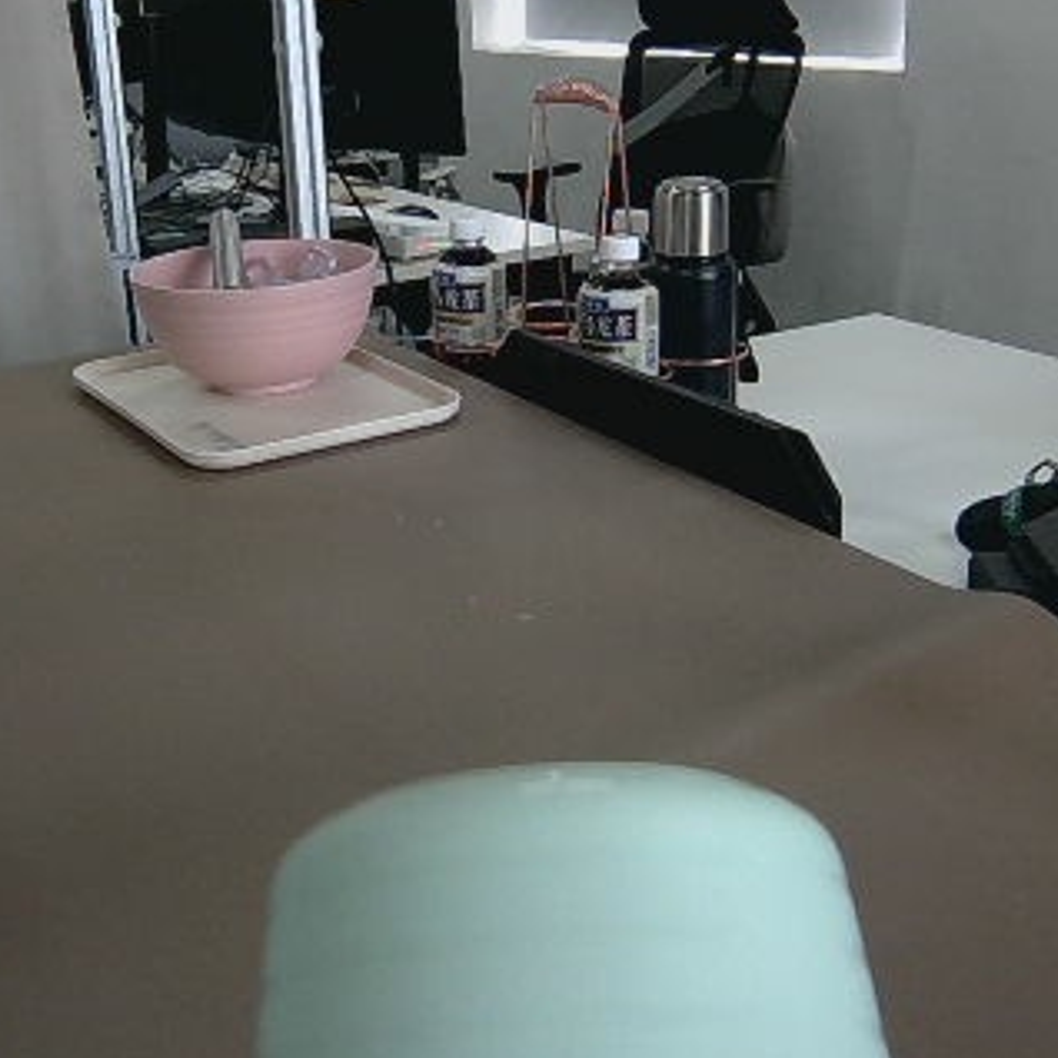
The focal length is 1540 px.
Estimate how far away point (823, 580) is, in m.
0.822
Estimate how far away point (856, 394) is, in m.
1.463
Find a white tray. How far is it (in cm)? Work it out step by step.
Pixel: (367, 400)
Endpoints: (114, 409), (454, 409)
Apparent span = 454 − 114 = 340 px
True span ≈ 25.8 cm
Depth = focal length × true span / apparent span = 1540 × 25.8 / 340 = 116.9 cm
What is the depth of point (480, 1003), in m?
0.124
